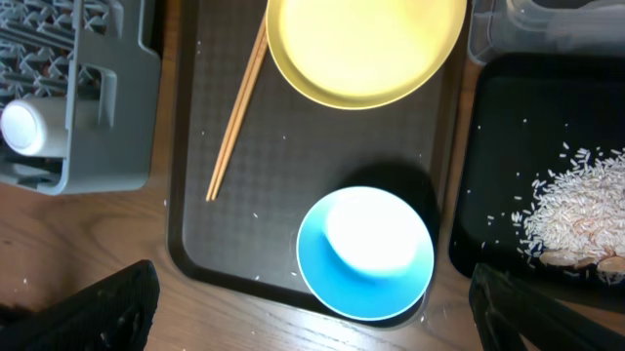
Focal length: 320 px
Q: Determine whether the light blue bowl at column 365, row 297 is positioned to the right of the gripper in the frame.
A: Yep.
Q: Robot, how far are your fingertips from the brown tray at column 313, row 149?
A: 0.247 meters.
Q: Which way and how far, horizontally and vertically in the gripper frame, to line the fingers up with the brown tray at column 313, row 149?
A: Right 0.003 meters and down 0.044 meters.
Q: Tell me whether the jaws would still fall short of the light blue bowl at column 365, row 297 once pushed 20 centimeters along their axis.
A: Nope.
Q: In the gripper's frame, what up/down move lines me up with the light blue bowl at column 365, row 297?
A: Down 0.162 meters.
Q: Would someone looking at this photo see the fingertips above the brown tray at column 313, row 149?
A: Nope.
